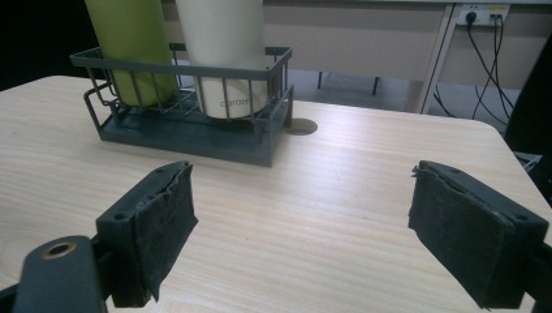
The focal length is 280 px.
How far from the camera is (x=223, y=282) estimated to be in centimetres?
19.5

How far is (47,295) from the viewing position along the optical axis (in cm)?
4.6

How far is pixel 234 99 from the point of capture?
284mm

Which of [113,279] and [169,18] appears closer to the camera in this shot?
[113,279]

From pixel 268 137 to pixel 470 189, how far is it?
0.23 metres

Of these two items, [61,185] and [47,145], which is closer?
[61,185]

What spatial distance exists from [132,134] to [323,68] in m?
1.34

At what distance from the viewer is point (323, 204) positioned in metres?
0.26

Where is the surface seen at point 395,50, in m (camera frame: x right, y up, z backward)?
(0.578, 0.512, -1.362)

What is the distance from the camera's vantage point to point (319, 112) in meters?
0.41

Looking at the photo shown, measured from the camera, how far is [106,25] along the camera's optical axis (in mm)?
276

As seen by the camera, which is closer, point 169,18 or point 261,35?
point 261,35

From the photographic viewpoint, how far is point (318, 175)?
29.1 cm

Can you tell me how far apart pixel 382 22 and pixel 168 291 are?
1442 millimetres

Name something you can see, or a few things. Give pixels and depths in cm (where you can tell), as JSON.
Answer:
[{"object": "basket", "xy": [189, 134], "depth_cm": 33.0}, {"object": "wall socket", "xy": [483, 12]}]

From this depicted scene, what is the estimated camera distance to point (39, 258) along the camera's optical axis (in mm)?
55

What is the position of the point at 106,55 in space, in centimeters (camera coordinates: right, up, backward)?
(-18.1, 10.8, -30.1)

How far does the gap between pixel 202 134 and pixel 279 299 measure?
205 mm
